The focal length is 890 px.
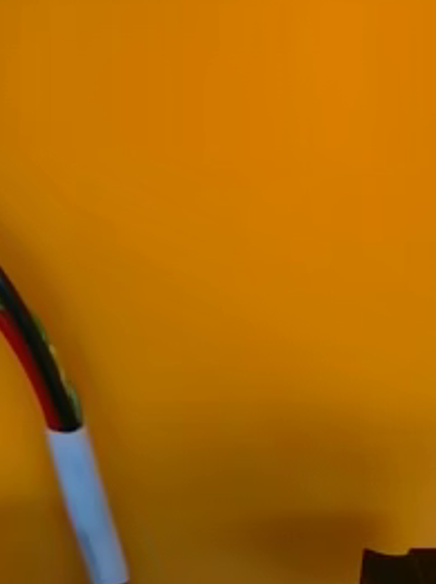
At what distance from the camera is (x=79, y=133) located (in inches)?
3.36

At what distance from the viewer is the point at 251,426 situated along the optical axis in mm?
105

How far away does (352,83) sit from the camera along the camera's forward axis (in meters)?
0.084

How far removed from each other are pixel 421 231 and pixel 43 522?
0.057 m

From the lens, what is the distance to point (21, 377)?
100 mm

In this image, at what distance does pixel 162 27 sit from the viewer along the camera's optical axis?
0.080 meters

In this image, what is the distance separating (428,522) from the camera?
0.114 metres

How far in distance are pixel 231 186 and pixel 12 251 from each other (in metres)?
0.024

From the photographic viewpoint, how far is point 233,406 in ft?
0.340

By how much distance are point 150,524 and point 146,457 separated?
0.034 feet

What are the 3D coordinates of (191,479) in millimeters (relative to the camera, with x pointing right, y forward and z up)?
(-3, 109, -22)

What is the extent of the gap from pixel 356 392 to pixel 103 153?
40 mm

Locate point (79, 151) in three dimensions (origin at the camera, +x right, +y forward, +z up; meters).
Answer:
(-0.014, 0.086, 0.014)

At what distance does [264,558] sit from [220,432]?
20 millimetres

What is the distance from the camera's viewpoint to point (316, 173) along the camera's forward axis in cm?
8.9

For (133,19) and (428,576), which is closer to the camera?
(133,19)

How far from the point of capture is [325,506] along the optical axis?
11.2 centimetres

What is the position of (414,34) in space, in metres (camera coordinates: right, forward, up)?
(0.019, 0.082, 0.024)
